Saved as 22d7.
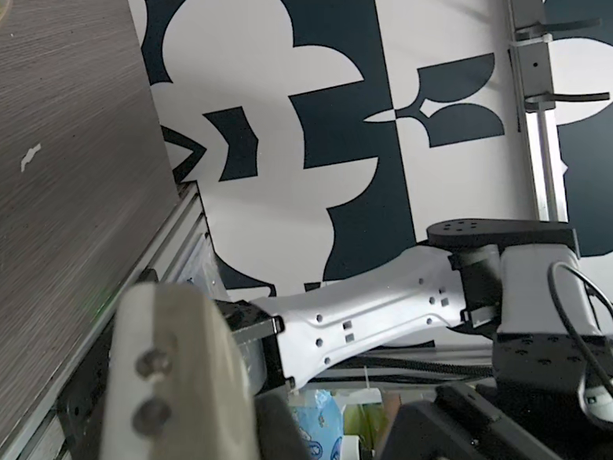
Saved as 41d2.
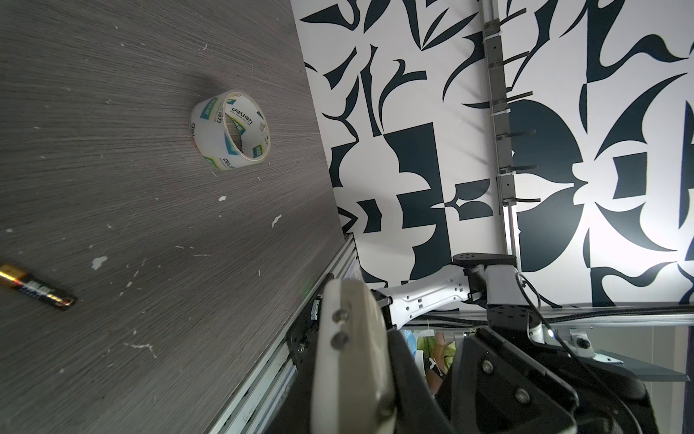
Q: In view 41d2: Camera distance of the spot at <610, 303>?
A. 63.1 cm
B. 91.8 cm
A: A
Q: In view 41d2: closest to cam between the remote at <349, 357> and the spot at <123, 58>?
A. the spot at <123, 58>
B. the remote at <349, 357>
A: B
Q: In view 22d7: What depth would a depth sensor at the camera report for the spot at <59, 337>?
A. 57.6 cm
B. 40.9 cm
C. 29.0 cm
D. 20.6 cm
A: B
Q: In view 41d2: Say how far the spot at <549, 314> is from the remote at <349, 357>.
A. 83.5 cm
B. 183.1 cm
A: A
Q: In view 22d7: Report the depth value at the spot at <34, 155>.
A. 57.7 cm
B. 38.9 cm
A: B
